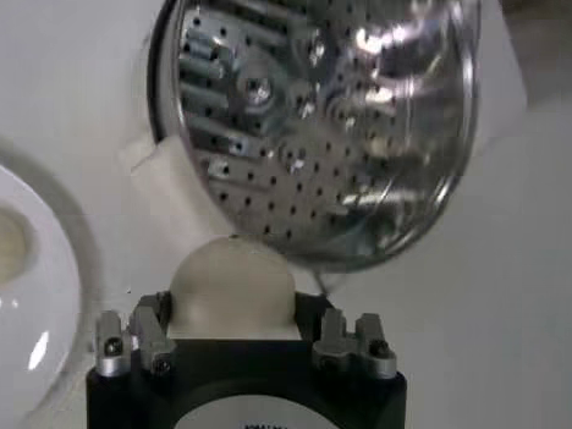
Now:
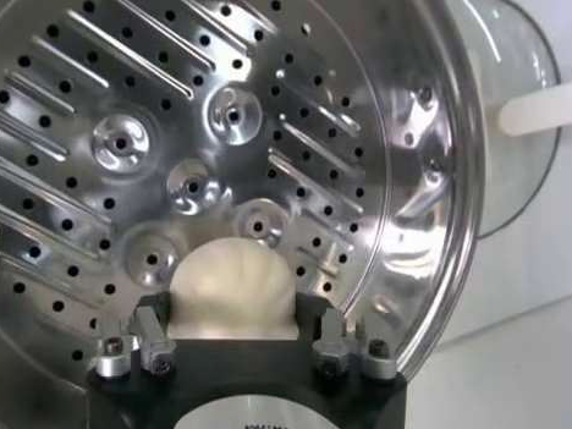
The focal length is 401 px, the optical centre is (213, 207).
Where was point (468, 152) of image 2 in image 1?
[460, 25]
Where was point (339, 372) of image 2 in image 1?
on the gripper
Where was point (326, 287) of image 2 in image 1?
[387, 144]
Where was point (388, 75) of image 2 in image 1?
out of view
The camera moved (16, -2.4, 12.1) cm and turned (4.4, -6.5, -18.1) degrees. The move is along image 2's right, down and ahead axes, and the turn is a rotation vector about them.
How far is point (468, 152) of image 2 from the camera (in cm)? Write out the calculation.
Same point in image 1: (460, 25)
Lens distortion: small
Without the rotation = (460, 25) rotated by (-4.4, 6.5, 18.1) degrees = (564, 144)
Disparity in x = 564 - 468 = 96 px
Pixels from centre = 564 - 213 = 351 px
Depth = (focal length · move right - pixels from centre · move ahead) / disparity = (401 · 16 - 351 · 12.1) / 96 = (6416 - 4247.1) / 96 = 2168.9 / 96 = 22.6 cm
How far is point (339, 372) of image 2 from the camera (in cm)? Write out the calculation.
Same point in image 1: it moves with the camera, so can't triangulate
Depth by eye ≈ 14.5 cm
